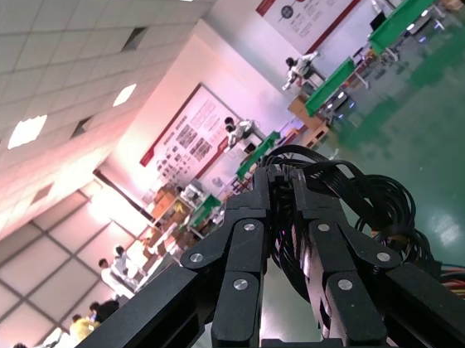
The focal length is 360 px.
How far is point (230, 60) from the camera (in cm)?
600.1
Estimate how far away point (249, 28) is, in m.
5.778
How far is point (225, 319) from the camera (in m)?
0.079
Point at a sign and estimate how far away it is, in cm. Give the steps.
Location: (183, 151)
Edges: (169, 122), (215, 158)
Apparent size = √((215 − 169)² + (158 − 122)²) = 58 px
Actual size ≈ 107.1 cm
Depth = focal length × actual size / apparent size = 360 × 107.1 / 58 = 664.8 cm
